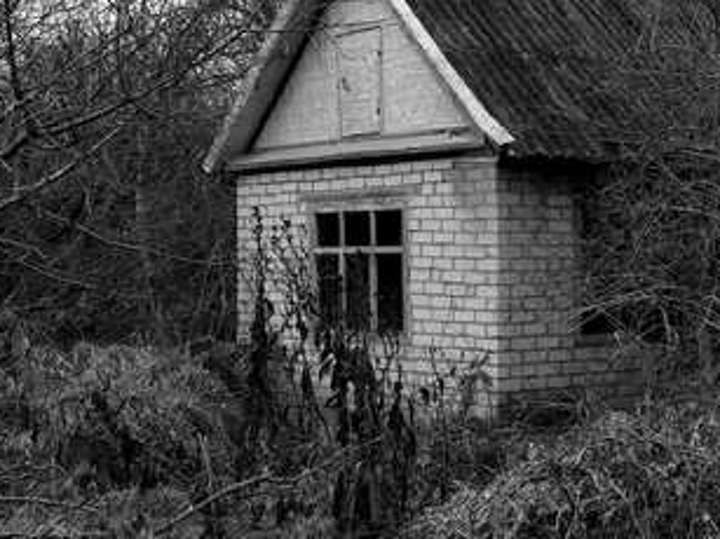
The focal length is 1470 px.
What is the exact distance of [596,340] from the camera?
11.6 m

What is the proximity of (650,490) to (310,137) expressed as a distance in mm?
8377

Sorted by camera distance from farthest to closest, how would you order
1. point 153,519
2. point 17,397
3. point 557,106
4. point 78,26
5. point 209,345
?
point 209,345
point 557,106
point 17,397
point 153,519
point 78,26

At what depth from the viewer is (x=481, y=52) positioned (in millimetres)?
11484

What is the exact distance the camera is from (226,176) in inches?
603

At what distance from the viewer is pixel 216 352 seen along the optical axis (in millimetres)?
12468

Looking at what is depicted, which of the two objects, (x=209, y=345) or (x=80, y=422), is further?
(x=209, y=345)

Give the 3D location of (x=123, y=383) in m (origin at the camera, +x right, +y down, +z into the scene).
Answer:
(-1.70, 0.82, 10.58)

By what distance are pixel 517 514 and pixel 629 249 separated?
6106 millimetres

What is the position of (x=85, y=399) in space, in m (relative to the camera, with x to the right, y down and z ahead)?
(-1.77, 0.84, 9.52)

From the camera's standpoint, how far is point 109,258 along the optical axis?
15.6 m

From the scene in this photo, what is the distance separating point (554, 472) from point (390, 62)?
7.41 meters

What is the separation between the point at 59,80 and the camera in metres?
4.43

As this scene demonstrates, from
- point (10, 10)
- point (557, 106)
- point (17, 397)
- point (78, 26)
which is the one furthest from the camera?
point (557, 106)

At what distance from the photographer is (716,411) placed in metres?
6.32

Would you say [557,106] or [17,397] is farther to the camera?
[557,106]

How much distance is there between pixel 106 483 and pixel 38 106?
144 inches

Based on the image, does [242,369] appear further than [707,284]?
Yes

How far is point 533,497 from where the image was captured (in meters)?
5.00

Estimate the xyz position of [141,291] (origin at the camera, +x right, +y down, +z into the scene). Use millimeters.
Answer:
(-2210, 224, 14891)

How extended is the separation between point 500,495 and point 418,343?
6817mm

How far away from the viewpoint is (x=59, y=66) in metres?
4.61

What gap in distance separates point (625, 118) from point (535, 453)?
6.27 m
